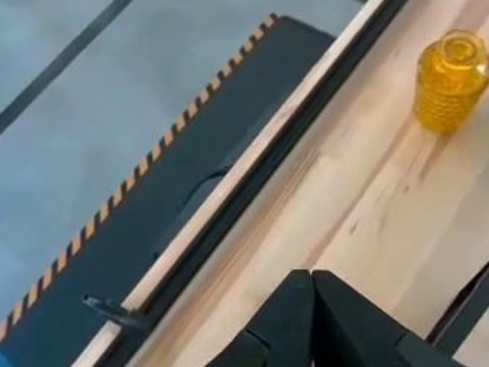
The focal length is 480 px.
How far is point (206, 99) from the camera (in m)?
1.648
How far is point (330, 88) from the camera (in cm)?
56.1
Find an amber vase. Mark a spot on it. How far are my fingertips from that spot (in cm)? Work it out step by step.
Where the fingertips would meet: pixel (316, 291), depth ≈ 11.0 cm
Amber vase: pixel (454, 68), depth ≈ 44.9 cm
Forward = object depth - fingertip depth = 44.9 - 11.0 = 33.9 cm
Right of the fingertips ≈ 16.2 cm
Down from the fingertips ≈ -15.0 cm
Straight-line distance = √(forward² + right² + down²) = √(33.9² + 16.2² + (-15.0)²) = 40.5 cm
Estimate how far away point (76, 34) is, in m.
1.892
